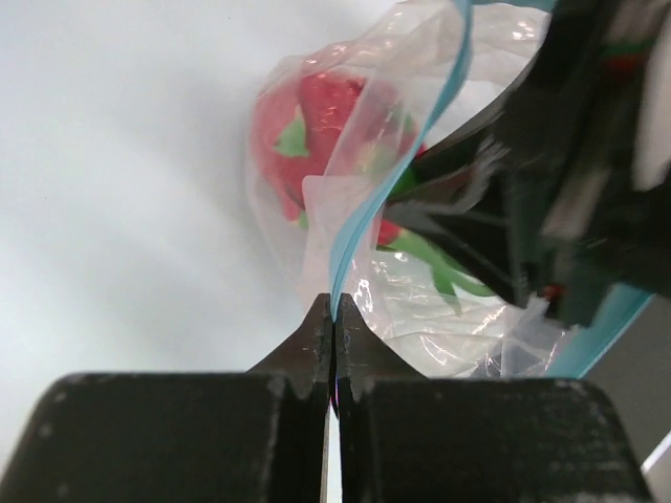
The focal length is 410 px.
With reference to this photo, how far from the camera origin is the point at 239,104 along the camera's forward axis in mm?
284

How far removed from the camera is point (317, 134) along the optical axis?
0.792 feet

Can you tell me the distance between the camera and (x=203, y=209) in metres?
0.285

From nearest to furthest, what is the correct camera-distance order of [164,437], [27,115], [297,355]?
[164,437] → [297,355] → [27,115]

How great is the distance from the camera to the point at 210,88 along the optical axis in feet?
0.922

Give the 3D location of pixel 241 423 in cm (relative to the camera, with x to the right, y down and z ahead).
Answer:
(-0.7, 1.3, 3.1)

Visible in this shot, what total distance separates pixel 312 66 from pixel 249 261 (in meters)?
0.140

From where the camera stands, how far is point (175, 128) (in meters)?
0.281

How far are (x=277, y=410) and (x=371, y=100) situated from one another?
245 millimetres

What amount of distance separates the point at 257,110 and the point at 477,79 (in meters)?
0.162

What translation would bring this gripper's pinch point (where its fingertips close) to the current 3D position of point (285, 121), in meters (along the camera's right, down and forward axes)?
(-0.028, -0.099, 0.104)

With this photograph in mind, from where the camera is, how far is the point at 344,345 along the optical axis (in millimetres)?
96

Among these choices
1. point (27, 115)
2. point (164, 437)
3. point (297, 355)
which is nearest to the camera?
point (164, 437)

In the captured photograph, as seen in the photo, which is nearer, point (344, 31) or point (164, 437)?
point (164, 437)

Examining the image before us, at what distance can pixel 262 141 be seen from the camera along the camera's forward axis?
262mm

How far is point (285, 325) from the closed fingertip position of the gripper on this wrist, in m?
0.157

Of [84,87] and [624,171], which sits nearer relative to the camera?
[624,171]

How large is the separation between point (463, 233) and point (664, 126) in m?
0.073

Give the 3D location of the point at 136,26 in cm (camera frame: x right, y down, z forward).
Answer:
(-13.4, -15.4, 27.7)

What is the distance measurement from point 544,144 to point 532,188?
0.015 m

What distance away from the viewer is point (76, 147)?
0.276 m

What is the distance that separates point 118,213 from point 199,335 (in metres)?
0.102

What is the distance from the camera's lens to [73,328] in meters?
0.283

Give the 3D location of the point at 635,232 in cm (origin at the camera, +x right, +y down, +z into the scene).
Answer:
(8.7, -0.5, 11.5)

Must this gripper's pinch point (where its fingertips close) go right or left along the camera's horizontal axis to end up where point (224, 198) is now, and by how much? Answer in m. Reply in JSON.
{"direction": "left", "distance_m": 0.074}

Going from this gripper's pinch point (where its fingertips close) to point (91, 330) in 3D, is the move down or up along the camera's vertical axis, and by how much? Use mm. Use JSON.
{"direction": "down", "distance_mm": 38}
